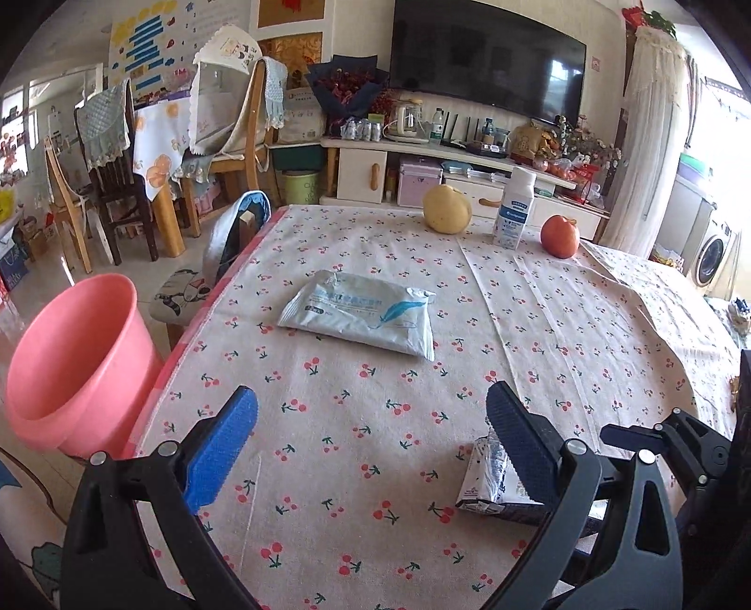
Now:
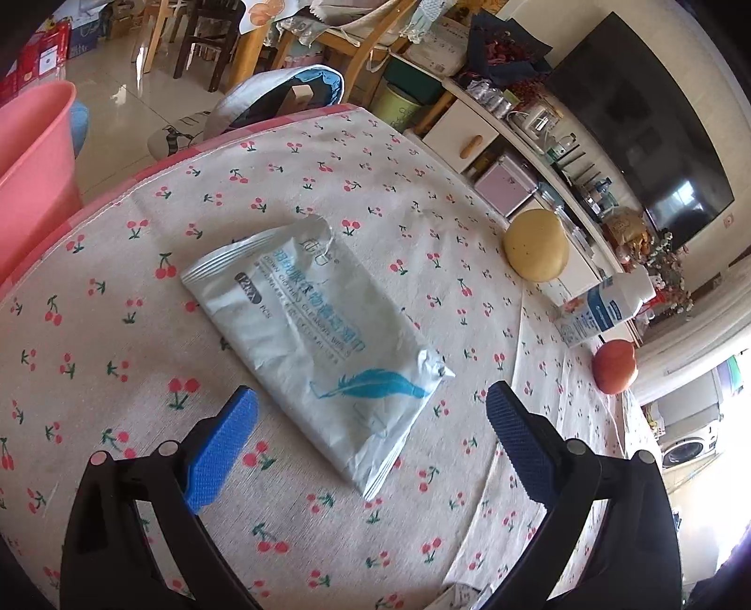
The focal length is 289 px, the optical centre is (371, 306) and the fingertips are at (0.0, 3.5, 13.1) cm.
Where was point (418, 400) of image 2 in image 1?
[421, 306]
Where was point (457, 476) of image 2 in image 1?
[477, 337]
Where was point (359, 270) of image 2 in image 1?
[357, 277]
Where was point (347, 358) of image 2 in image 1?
[377, 309]
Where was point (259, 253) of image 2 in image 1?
[307, 296]
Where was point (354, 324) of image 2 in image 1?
[371, 297]
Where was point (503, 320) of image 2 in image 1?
[452, 261]
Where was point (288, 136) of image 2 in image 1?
[269, 246]
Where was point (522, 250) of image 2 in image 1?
[438, 219]
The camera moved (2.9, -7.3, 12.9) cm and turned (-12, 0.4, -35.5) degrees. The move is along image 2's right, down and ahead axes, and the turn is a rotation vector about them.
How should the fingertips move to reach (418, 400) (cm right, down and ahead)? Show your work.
Same point in image 1: (421, 306)
Lens distortion: small
Corrected for the turn = (421, 306) rotated by (12, -0.4, 35.5) degrees = (428, 278)
Parallax in y = 278 - 400 = -122 px
Pixels from centre = 278 - 306 = -28 px
Depth = (focal length * move down - pixels from centre * move ahead) / parallax = (289 * (-7.3) - (-28) * 12.9) / (-122) = (-2109.7 - (-361.2)) / (-122) = -1748.5 / (-122) = 14.3 cm
Right of the camera ≈ 2.5 cm
Down from the camera ≈ 4.8 cm
From the fingertips = (right, down, depth) - fingertips = (2.5, 4.8, 14.3) - (0.0, 3.5, 13.1) = (2.5, 1.3, 1.2) cm
Between the fingers? maybe
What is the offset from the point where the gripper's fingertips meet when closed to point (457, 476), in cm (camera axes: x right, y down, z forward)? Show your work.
Same point in image 1: (477, 337)
Lens distortion: too large to triangulate
Estimated depth ≈ 14.8 cm
Right of the camera ≈ 5.3 cm
Down from the camera ≈ 10.3 cm
From the fingertips = (right, down, depth) - fingertips = (5.3, 10.3, 14.8) - (0.0, 3.5, 13.1) = (5.3, 6.8, 1.7) cm
Between the fingers? no
